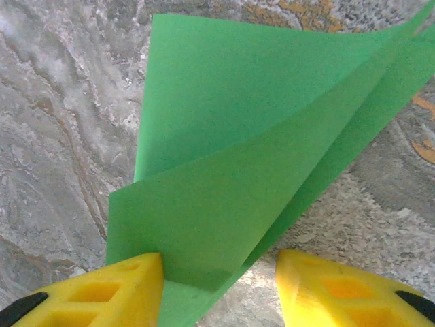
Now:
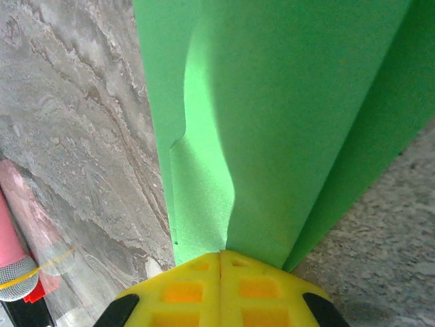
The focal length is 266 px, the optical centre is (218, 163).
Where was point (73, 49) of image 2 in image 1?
[28, 61]
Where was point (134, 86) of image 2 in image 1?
[97, 105]
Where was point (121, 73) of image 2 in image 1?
[84, 92]
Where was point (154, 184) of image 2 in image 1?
[100, 192]
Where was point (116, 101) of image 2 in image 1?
[72, 114]
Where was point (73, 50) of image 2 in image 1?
[29, 62]
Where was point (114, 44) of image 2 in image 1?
[82, 67]
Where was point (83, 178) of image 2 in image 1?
[2, 188]
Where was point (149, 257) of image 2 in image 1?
[76, 268]
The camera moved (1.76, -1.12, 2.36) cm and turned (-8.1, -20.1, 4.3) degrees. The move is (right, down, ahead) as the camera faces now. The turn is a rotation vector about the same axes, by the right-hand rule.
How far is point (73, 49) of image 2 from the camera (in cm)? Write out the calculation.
Match in image 1: (28, 61)
Lens distortion: small
Corrected for the turn = (28, 61) rotated by (8.1, 20.1, -4.3) degrees = (131, 47)
Disparity in x = 131 - 73 = 58 px
Pixels from centre = 131 - 218 = -87 px
Depth = (focal length · move right - pixels from centre · move ahead) / disparity = (266 · 1.76 - (-87) · 2.36) / 58 = (468.16 - (-205.32)) / 58 = 673.48 / 58 = 11.6 cm
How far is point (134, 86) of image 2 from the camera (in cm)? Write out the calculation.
Match in image 1: (97, 105)
Lens distortion: small
Corrected for the turn = (97, 105) rotated by (8.1, 20.1, -4.3) degrees = (190, 77)
Disparity in x = 190 - 134 = 56 px
Pixels from centre = 190 - 218 = -28 px
Depth = (focal length · move right - pixels from centre · move ahead) / disparity = (266 · 1.76 - (-28) · 2.36) / 56 = (468.16 - (-66.08)) / 56 = 534.24 / 56 = 9.5 cm
